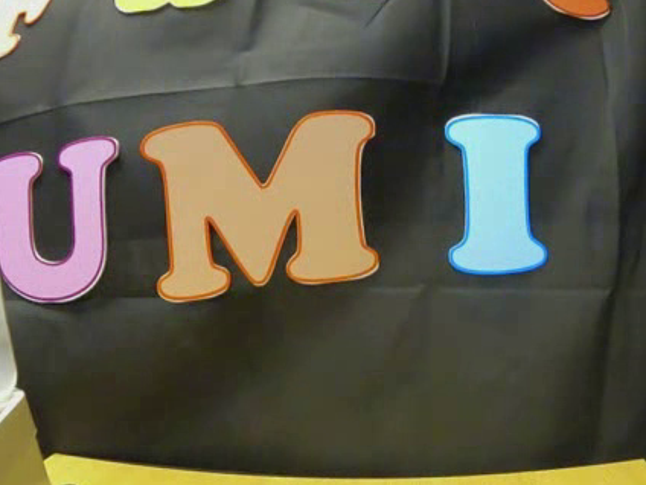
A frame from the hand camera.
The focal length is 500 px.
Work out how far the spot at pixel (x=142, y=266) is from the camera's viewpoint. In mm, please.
741mm
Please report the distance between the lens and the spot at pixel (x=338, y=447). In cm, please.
69cm
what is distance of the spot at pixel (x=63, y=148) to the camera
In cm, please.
78cm
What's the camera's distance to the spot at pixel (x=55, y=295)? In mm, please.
756mm
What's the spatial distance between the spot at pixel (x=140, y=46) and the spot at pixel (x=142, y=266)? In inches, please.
18in
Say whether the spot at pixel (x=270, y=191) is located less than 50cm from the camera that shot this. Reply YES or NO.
NO
